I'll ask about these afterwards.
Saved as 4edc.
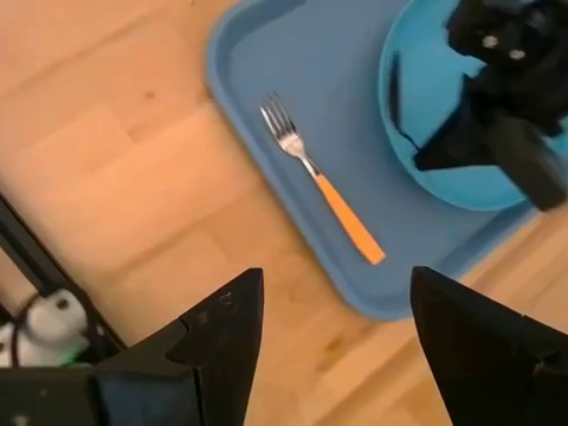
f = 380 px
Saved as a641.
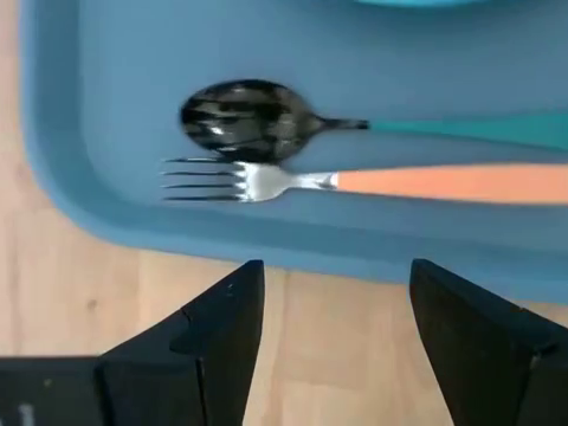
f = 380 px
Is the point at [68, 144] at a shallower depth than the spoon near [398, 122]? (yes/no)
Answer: no
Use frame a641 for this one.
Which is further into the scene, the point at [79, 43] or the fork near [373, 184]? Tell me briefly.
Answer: The point at [79, 43], I'd say.
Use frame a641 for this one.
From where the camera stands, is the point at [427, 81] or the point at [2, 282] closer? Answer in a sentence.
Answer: The point at [427, 81] is closest.
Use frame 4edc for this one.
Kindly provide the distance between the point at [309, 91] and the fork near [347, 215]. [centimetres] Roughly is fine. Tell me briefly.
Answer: Best guess: 13 cm.
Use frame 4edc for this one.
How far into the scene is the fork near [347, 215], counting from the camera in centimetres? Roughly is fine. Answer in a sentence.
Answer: That's 39 cm.
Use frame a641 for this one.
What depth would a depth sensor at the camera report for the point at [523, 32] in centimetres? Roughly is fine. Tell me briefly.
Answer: Around 17 cm.
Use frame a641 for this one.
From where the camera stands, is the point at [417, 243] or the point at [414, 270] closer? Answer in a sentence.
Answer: The point at [414, 270] sits closer.
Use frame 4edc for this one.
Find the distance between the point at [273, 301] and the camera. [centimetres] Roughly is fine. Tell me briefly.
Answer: Around 39 cm.
